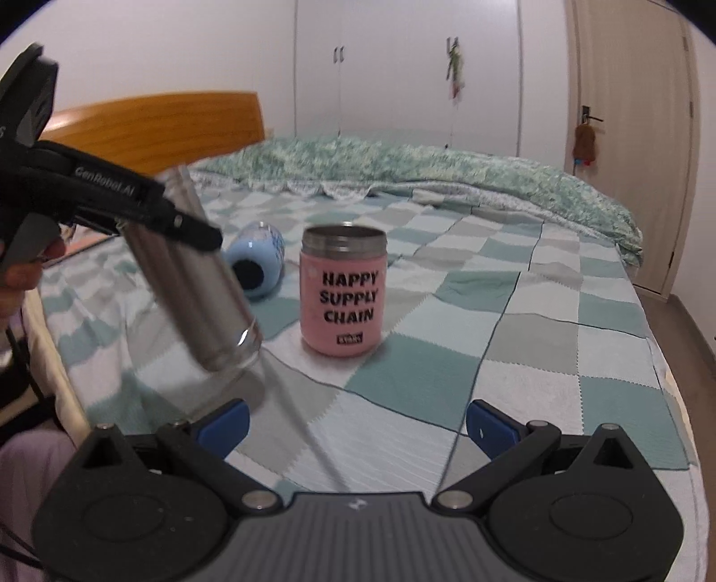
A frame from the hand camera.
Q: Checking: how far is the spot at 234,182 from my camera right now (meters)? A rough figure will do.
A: about 1.22 m
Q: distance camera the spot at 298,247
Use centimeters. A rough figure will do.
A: about 58 cm
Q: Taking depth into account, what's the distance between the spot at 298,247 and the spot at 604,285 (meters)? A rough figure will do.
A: about 0.53 m
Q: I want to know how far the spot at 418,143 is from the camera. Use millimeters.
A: about 1971 mm
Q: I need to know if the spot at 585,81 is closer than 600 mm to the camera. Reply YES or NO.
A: NO
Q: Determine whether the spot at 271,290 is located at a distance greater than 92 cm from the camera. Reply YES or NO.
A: NO
